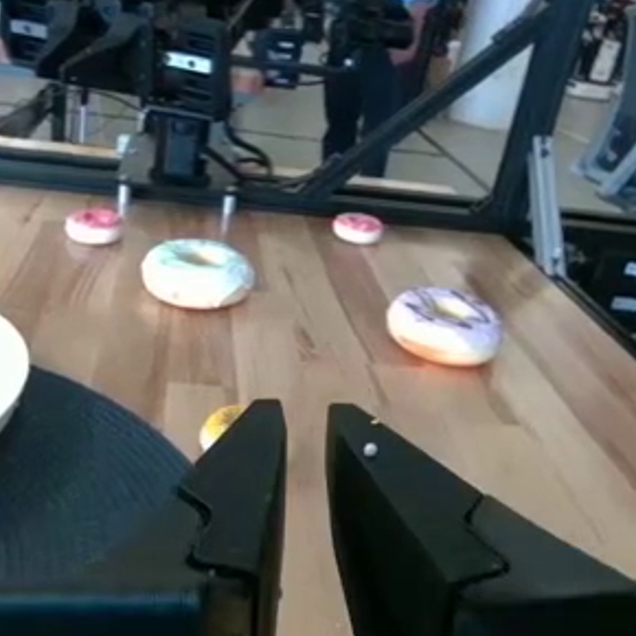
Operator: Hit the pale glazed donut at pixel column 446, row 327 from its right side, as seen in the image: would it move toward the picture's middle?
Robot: yes
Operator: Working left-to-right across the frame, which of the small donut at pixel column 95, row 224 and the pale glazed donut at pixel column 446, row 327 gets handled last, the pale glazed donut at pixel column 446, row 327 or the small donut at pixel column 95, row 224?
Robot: the pale glazed donut
